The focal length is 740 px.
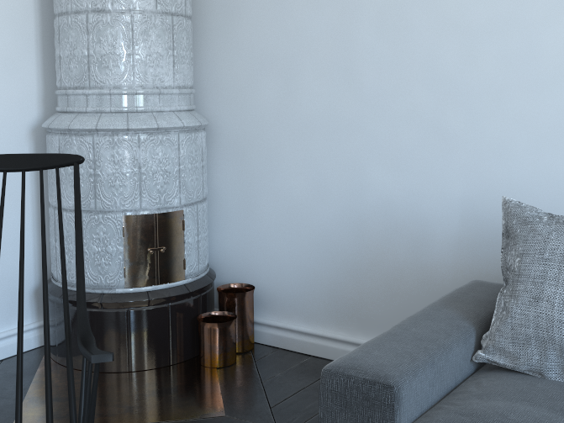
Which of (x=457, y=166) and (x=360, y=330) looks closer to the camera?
(x=457, y=166)

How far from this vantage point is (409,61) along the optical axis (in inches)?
113

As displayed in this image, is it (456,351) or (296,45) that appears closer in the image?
(456,351)

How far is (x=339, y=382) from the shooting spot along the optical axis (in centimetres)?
187

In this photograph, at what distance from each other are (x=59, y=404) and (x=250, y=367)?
2.57 feet

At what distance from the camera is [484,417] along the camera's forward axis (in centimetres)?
180

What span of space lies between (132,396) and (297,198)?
3.49ft

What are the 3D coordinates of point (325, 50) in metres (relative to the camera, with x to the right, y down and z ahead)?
(0.19, -0.68, 3.10)

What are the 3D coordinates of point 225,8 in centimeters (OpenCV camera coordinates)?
(-26, -94, 339)

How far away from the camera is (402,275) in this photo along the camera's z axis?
3.04 m

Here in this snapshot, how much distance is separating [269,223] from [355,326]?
61 cm

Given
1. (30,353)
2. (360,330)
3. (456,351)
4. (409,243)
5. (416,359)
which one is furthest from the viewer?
(30,353)

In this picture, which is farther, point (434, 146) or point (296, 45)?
point (296, 45)

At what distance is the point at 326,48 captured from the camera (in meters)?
3.10

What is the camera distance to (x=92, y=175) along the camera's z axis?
122 inches

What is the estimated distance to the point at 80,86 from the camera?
3.11 m

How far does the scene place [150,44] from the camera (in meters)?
3.09

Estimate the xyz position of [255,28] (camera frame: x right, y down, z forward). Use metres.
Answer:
(-0.12, -0.83, 3.30)

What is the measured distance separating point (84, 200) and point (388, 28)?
4.73ft

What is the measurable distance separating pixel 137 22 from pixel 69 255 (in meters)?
1.02

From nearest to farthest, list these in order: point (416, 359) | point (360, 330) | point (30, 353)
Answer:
point (416, 359)
point (360, 330)
point (30, 353)

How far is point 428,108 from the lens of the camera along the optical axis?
2864mm

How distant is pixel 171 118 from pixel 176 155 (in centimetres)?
16
